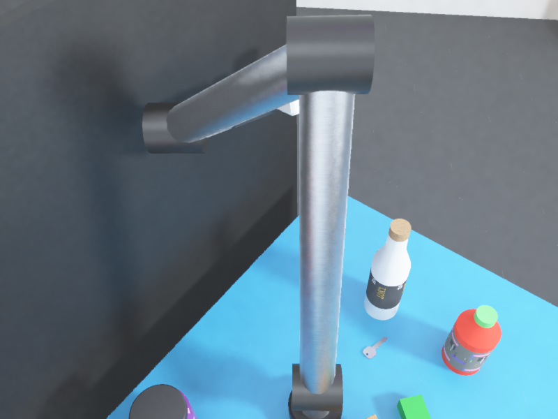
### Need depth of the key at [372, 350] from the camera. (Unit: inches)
Around 33.6 inches.

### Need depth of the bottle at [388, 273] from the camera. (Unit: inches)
Around 30.8 inches.

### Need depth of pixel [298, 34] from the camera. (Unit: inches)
Around 15.7 inches.

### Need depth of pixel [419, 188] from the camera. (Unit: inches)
Around 79.7 inches.

